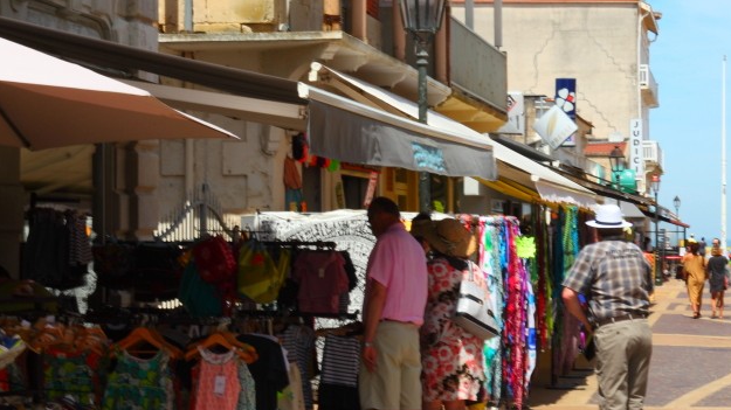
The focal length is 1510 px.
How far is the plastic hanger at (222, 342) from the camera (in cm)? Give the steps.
Endpoints: (189, 348), (258, 355)
Physical size ≈ 35.1 cm
Apparent size = √((258 - 189)² + (355 - 348)²) = 69 px
Depth = focal length · physical size / apparent size = 1510 · 35.1 / 69 = 768.1 cm
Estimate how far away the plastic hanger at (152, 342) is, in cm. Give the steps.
Endpoints: (116, 346), (181, 352)
Physical size ≈ 33.2 cm
Apparent size = √((181 - 116)² + (352 - 346)²) = 65 px
Depth = focal length · physical size / apparent size = 1510 · 33.2 / 65 = 771.3 cm
